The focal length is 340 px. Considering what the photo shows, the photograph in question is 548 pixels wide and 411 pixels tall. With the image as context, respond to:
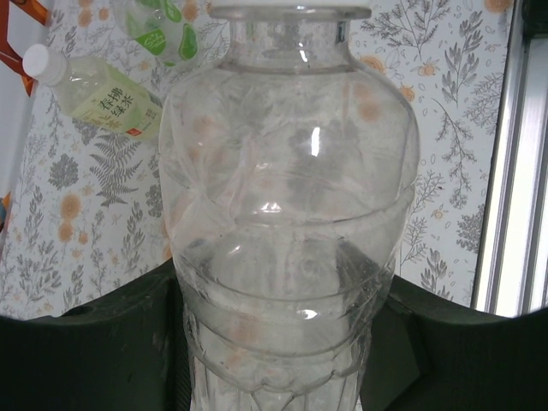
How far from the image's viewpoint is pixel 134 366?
7.1 cm

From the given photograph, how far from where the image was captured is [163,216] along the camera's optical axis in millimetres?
479

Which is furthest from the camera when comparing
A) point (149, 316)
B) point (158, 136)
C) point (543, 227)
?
point (158, 136)

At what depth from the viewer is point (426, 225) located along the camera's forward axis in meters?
0.38

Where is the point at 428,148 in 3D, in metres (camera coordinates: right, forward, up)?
(0.182, 0.385, 0.067)

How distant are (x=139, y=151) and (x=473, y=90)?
1.468 feet

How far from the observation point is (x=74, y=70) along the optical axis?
29.7cm

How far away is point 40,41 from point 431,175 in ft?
2.26

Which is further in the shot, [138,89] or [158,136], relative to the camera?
[158,136]

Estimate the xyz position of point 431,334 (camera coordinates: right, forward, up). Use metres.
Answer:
(0.030, 0.063, -0.024)

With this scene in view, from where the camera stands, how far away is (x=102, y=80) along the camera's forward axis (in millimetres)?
316

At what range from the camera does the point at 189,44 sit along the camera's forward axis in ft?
1.47

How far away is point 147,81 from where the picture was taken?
511 millimetres

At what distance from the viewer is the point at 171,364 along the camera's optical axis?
94 mm

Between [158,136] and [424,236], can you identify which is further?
[158,136]

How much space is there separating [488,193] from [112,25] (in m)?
0.60

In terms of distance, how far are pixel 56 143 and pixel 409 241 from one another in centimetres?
56.3
